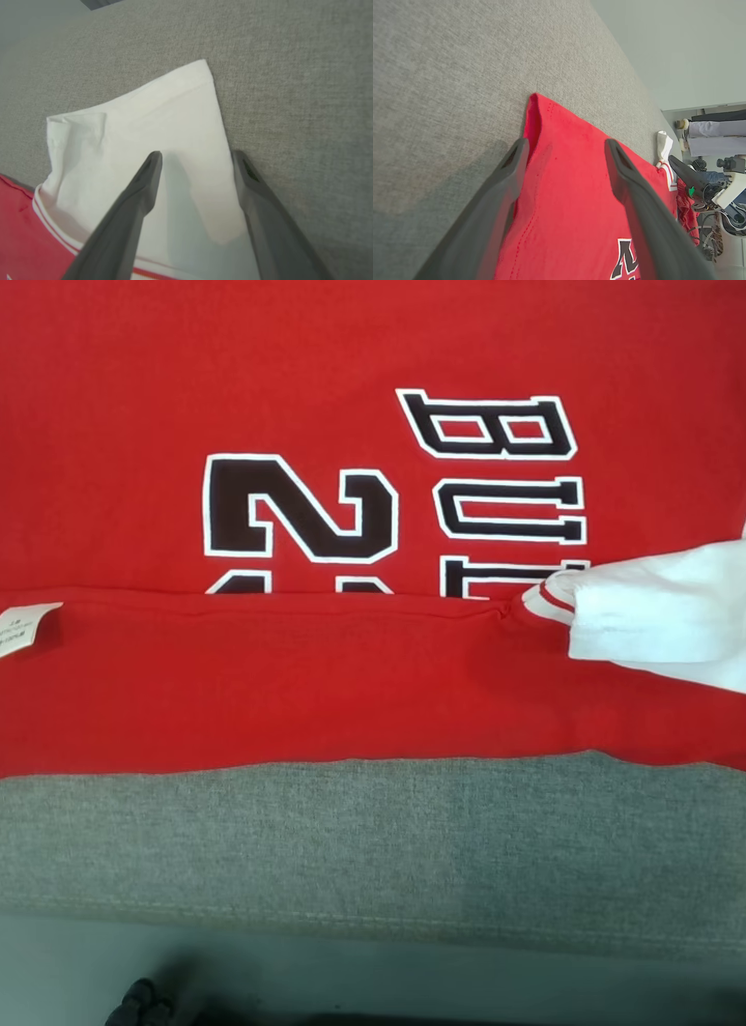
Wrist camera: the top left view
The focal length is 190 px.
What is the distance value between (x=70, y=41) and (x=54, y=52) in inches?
1.07

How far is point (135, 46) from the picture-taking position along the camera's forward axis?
139mm

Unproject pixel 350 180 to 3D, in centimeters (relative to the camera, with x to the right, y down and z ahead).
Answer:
(6.4, 1.6, 7.3)

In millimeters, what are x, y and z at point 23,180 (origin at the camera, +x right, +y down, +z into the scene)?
(-143, 36, 167)

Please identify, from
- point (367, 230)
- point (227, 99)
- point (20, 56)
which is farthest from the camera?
point (20, 56)

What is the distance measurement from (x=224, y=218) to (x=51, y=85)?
0.192 m

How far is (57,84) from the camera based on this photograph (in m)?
0.176

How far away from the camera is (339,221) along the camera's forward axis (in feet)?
0.237

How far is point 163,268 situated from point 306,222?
0.239 feet

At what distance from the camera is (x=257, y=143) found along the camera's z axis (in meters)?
0.090

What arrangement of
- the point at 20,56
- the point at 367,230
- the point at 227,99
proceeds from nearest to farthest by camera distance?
1. the point at 367,230
2. the point at 227,99
3. the point at 20,56

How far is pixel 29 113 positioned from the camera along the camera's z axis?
7.34 inches

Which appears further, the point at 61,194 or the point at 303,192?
the point at 61,194

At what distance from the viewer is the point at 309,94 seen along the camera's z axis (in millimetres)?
84

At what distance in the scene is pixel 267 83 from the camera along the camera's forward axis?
0.305ft

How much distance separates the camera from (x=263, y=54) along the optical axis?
97 millimetres

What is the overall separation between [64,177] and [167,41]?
0.395 feet

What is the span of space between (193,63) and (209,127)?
0.041 m

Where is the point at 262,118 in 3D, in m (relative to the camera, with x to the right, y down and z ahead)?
(0.036, -0.010, 0.091)

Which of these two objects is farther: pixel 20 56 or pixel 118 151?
pixel 20 56

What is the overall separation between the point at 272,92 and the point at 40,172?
182 millimetres

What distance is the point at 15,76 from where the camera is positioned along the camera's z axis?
221mm
